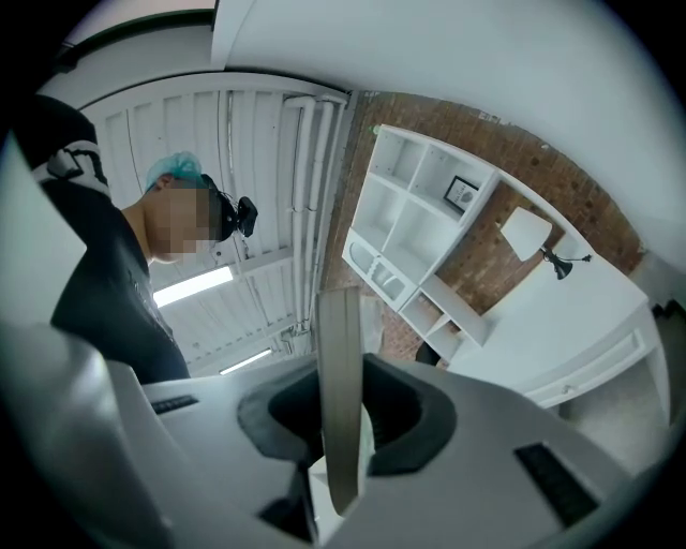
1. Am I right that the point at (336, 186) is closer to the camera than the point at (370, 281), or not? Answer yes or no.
No.
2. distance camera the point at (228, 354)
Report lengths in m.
2.66
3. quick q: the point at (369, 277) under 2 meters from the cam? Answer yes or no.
Yes.
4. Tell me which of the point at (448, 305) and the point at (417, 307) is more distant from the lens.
point at (417, 307)
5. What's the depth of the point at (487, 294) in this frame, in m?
0.87
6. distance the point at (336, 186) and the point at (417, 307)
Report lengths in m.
1.46
